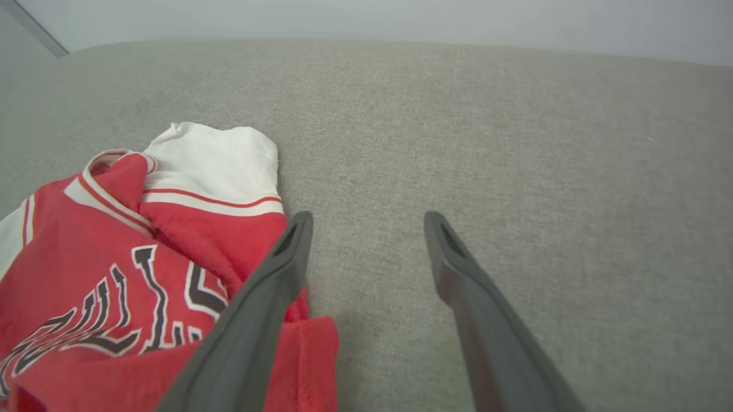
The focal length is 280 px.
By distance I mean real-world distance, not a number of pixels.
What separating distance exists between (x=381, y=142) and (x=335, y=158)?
0.038m

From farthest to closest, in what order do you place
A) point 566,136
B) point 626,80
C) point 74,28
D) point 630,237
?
point 74,28
point 626,80
point 566,136
point 630,237

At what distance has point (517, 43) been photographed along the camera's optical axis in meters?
0.410

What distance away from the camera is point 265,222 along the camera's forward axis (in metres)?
0.173

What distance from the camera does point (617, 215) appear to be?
0.167 m

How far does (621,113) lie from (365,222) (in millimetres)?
222

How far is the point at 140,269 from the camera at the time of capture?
0.449 feet

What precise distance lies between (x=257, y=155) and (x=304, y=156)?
34 mm

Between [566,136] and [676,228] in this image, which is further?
[566,136]

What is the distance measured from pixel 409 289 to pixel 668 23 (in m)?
0.495

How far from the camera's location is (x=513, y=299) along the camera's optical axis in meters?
0.149

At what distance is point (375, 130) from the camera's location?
0.226 m

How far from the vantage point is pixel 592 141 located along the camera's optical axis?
0.199 m

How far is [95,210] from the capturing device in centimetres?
16.6

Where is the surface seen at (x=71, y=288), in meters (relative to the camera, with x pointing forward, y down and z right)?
(0.159, 0.051, -0.177)

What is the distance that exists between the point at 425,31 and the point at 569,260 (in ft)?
1.352

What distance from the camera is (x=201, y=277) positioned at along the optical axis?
0.425ft

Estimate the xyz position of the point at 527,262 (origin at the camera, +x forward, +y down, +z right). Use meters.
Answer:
(0.158, 0.034, 0.093)

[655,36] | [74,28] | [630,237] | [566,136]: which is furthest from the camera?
[74,28]

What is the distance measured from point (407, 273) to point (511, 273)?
58 mm

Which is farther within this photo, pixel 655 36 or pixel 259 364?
pixel 655 36

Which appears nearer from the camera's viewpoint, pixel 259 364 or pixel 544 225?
pixel 259 364

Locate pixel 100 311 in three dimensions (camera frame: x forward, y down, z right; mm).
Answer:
(148, 60, -148)
